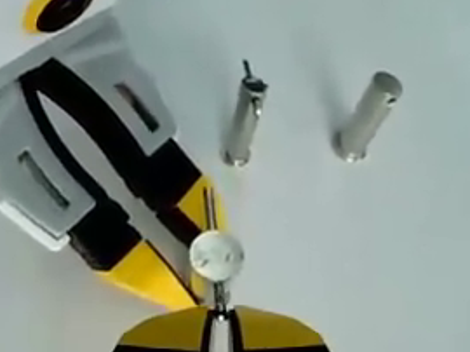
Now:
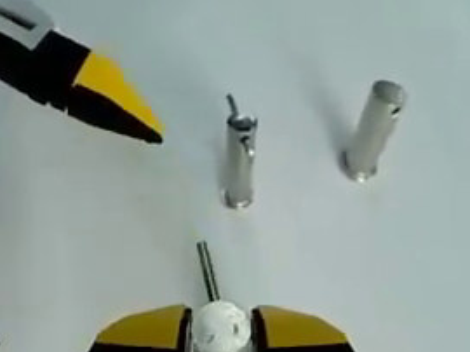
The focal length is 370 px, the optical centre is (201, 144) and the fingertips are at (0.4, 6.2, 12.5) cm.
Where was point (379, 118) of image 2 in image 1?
[375, 105]
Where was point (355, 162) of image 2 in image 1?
[347, 143]
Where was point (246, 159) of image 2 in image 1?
[252, 118]
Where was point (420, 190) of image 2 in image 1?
[402, 180]
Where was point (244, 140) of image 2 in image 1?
[254, 100]
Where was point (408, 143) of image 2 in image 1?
[397, 135]
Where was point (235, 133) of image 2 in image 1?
[248, 92]
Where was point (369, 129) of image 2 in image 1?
[365, 115]
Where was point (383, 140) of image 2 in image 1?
[376, 127]
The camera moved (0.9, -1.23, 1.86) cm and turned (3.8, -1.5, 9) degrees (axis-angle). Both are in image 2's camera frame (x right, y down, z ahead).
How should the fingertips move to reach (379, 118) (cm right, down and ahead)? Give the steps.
In image 1: (375, 105)
Lens distortion: too large to triangulate
Estimated depth ≈ 17.5 cm
Right of the camera ≈ 9.2 cm
Down from the camera ≈ -1.3 cm
Offset = (right, down, depth) - fingertips = (9.2, -1.3, 17.5) - (0.4, 6.2, 12.5) = (8.8, -7.5, 5.0) cm
Would the fingertips close on that exact spot? no
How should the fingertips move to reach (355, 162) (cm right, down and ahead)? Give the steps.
In image 1: (347, 143)
Lens distortion: too large to triangulate
Estimated depth ≈ 20.6 cm
Right of the camera ≈ 9.1 cm
Down from the camera ≈ 1.1 cm
Offset = (right, down, depth) - fingertips = (9.1, 1.1, 20.6) - (0.4, 6.2, 12.5) = (8.7, -5.1, 8.1) cm
Would the fingertips close on that exact spot? no
